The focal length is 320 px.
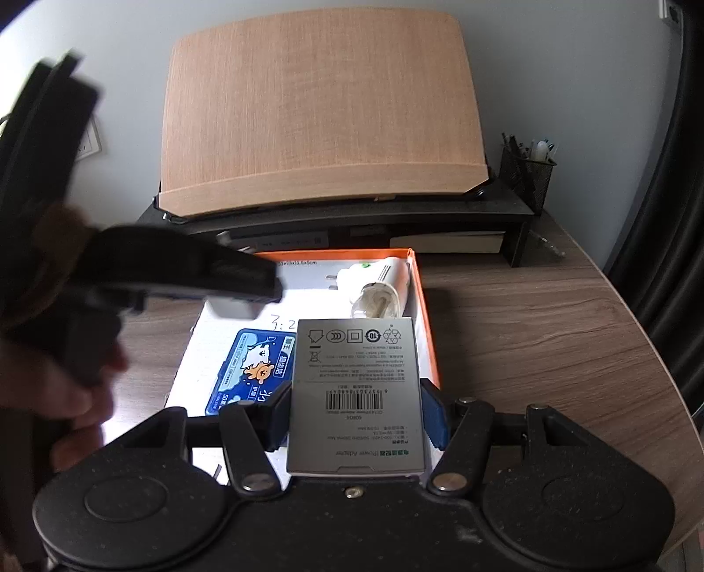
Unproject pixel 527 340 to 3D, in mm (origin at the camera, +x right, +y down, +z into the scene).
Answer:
(170, 31, 289)

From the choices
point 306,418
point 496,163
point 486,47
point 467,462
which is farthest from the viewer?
point 496,163

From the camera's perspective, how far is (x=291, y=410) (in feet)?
0.402

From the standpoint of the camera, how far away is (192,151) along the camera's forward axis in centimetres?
32.1

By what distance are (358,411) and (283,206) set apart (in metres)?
0.275

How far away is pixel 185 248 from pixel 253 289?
0.117 ft

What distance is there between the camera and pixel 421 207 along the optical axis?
0.323 meters

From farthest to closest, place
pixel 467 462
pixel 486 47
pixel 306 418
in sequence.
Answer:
pixel 486 47, pixel 306 418, pixel 467 462

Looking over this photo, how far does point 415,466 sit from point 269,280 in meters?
0.093

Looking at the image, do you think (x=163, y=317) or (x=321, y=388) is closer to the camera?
(x=321, y=388)

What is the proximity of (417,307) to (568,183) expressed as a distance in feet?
1.645

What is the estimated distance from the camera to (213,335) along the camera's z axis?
307 millimetres

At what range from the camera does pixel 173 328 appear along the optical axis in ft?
1.042

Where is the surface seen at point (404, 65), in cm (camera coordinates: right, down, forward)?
(6.0, -28.7, 30.8)

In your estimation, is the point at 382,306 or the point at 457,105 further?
the point at 457,105

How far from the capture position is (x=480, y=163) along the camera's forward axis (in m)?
0.334

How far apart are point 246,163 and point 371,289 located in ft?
0.672

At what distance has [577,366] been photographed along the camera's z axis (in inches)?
10.28

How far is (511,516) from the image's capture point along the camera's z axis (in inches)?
1.72

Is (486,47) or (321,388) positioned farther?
(486,47)

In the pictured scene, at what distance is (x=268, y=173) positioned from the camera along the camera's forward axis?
1.038 feet

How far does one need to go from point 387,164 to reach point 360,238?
9.7 centimetres

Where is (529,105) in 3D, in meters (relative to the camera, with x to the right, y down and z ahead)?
(0.291, -0.336, 0.409)
